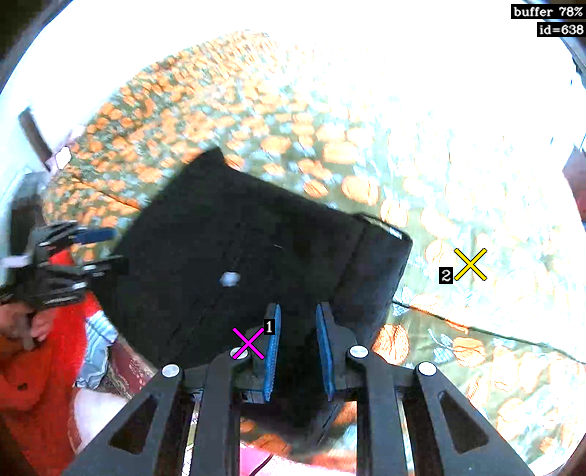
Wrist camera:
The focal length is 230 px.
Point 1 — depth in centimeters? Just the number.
8.8

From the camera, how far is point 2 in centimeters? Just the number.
20.2

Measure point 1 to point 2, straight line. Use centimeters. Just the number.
24.8

